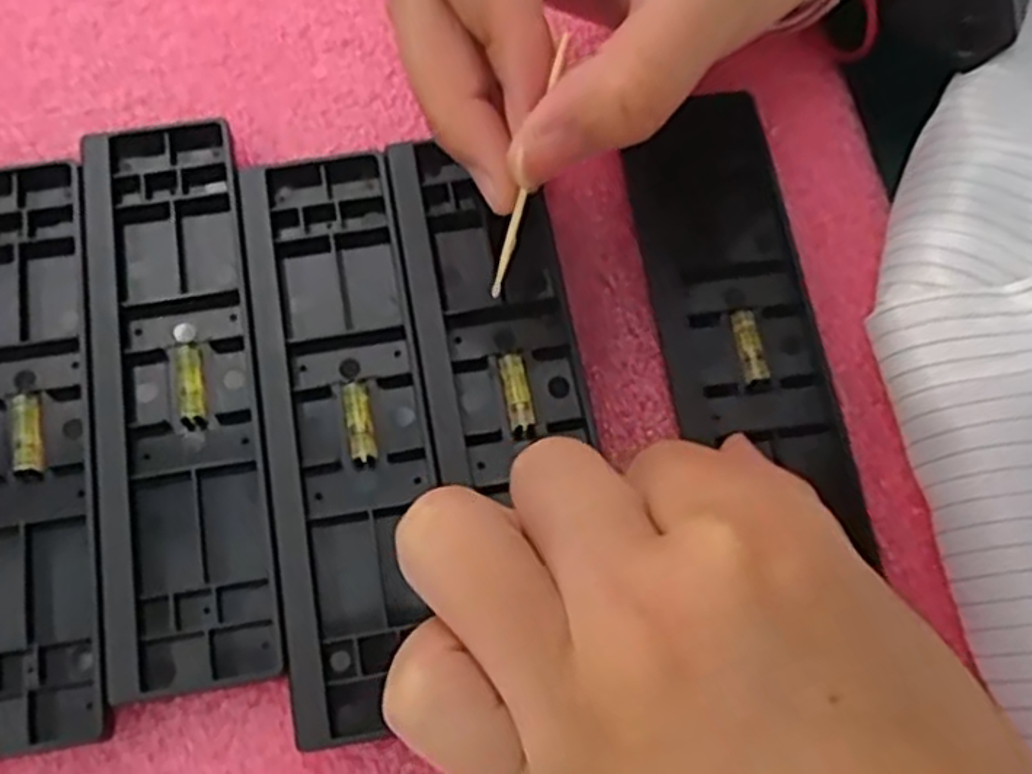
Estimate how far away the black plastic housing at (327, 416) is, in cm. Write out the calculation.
Edges: (316, 160), (376, 739)
Real size ≈ 15.4 cm
Size in the image = √((376 − 316)² + (739 − 160)²) = 582 px
Focal length ≈ 940 px
Depth = focal length × real size / size in the image = 940 × 15.4 / 582 = 24.9 cm
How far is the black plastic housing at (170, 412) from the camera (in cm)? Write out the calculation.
Edges: (148, 131), (200, 693)
Real size ≈ 15.0 cm
Size in the image = √((200 − 148)² + (693 − 131)²) = 564 px
Depth = focal length × real size / size in the image = 940 × 15.0 / 564 = 25.0 cm
